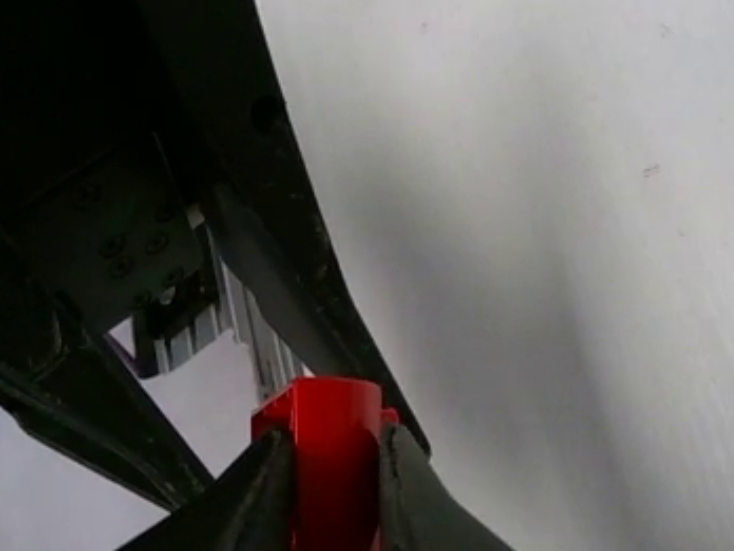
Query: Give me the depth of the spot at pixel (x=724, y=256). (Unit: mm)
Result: 265 millimetres
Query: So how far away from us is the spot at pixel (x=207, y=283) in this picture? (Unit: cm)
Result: 48.9 centimetres
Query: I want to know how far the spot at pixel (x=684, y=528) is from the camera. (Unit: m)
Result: 0.261 metres
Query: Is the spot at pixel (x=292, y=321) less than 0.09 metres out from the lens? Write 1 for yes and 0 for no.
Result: 0
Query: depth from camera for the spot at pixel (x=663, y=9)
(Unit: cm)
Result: 29.5 centimetres
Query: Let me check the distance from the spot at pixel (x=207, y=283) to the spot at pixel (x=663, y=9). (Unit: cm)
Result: 29.3 centimetres
